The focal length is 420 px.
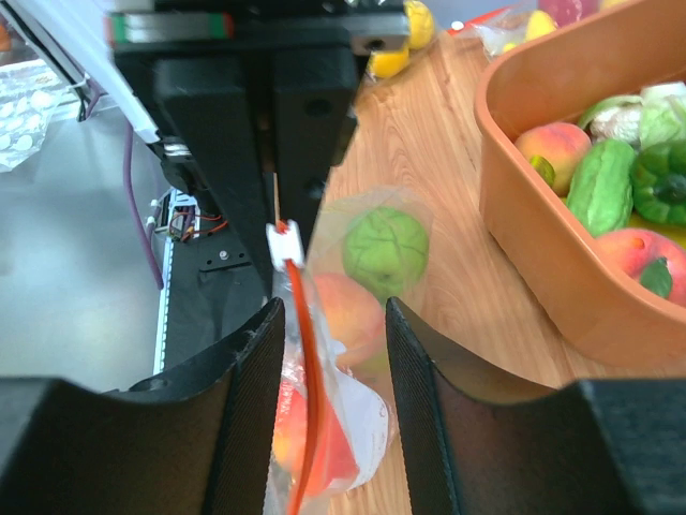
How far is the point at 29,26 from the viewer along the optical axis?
0.598 m

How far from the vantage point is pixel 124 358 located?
458mm

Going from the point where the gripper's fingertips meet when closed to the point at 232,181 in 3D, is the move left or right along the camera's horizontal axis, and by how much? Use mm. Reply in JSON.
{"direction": "left", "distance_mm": 32}

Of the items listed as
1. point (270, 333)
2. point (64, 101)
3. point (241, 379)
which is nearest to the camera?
point (241, 379)

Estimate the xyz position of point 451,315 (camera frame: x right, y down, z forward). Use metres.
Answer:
(0.115, 0.061, 0.421)

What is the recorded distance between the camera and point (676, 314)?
225mm

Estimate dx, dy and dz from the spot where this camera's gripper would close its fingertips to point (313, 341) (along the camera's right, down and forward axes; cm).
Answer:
(-0.8, 1.1, 0.2)

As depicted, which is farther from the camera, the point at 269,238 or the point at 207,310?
the point at 207,310

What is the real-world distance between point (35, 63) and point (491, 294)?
0.920 m

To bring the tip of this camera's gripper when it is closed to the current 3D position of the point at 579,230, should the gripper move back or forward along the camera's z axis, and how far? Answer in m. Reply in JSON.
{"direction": "forward", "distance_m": 0.112}

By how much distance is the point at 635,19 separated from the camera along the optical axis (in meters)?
0.366

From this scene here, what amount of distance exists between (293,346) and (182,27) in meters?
0.107

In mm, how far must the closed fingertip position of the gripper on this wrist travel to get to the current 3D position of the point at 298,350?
21

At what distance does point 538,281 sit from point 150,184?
51.2cm

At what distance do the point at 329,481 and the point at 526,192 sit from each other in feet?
0.771

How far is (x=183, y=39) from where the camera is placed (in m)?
0.099

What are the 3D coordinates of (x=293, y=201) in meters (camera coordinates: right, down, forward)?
(-0.015, -0.018, 0.141)

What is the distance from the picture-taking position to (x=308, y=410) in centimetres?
15.4

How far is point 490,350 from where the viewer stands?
1.304ft

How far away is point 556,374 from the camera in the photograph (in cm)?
37.6

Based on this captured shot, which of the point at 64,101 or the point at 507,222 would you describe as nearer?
the point at 507,222

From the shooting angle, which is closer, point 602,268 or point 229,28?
point 229,28

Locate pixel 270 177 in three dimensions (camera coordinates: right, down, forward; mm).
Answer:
(-23, -26, 140)

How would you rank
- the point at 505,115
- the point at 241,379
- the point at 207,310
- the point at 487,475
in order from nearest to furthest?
the point at 487,475
the point at 241,379
the point at 505,115
the point at 207,310

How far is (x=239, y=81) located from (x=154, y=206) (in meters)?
0.505

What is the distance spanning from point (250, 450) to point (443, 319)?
14.07 inches

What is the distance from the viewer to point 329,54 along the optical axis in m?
0.105
